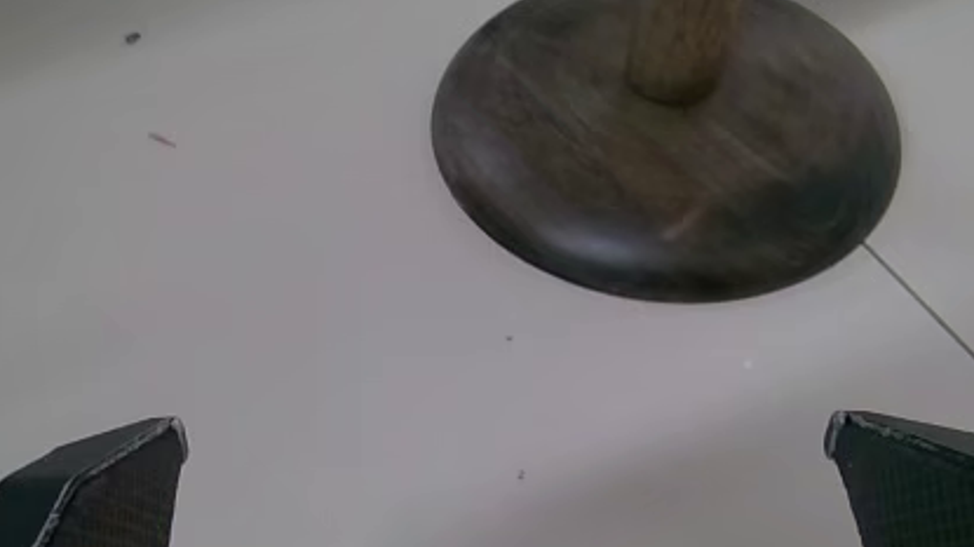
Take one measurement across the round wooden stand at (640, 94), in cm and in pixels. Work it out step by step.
Physical size ≈ 11.9 cm
Opposite edges: (442, 172), (822, 24)
Size in the image = √((822 - 442)² + (172 - 24)²) = 408 px
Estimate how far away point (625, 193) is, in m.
0.235
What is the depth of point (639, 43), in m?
0.241
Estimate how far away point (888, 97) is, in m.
0.252
